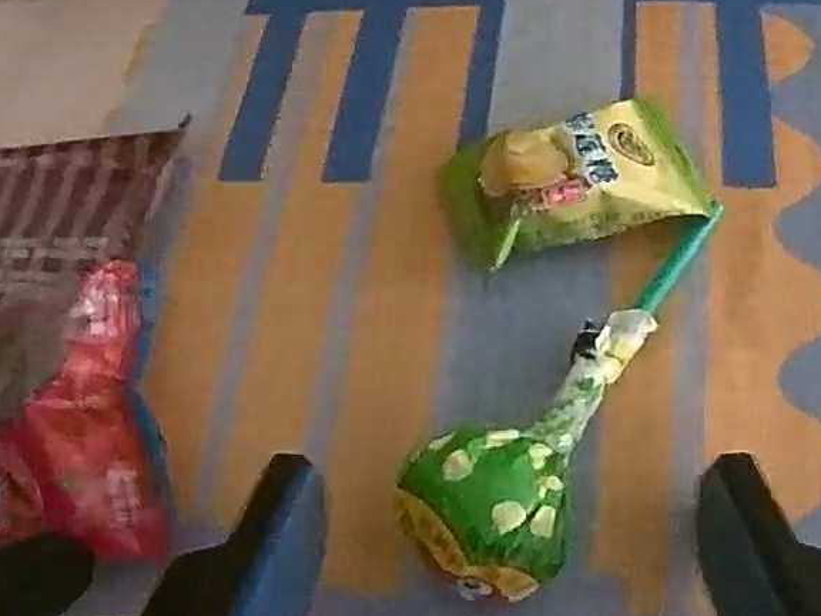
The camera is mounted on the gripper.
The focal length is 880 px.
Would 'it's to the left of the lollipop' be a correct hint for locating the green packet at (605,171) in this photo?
no
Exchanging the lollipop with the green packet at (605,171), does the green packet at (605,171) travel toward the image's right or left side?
left
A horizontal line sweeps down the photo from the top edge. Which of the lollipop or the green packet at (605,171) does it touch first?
the green packet
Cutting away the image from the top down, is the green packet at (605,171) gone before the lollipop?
yes
